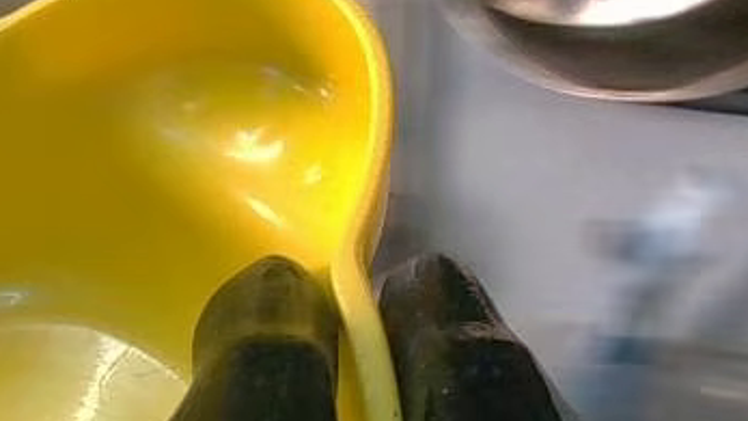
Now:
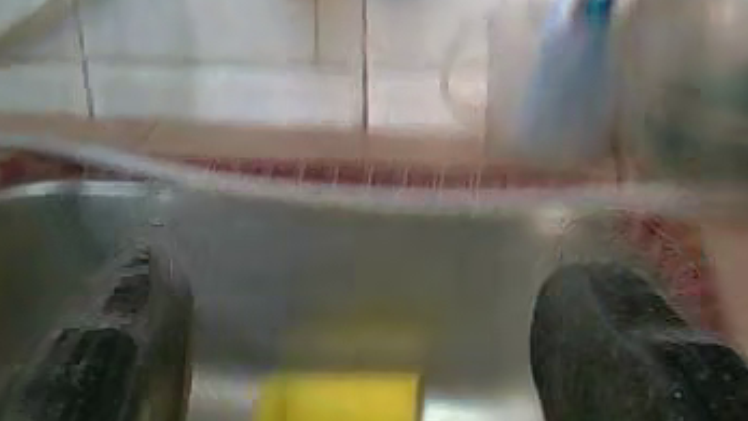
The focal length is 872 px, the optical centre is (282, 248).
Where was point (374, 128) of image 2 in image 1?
hidden
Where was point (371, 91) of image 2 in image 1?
hidden
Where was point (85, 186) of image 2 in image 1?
out of view
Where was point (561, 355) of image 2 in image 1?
on the gripper
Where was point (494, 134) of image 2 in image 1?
out of view
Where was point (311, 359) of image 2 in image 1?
out of view
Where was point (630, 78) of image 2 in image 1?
out of view
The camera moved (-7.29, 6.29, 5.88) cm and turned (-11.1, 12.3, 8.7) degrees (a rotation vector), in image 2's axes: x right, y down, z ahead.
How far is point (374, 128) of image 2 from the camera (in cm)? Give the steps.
In image 1: hidden, so can't triangulate
Depth by eye ≈ 53.9 cm
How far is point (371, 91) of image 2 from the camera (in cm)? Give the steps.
In image 1: hidden, so can't triangulate
Depth by eye ≈ 53.5 cm
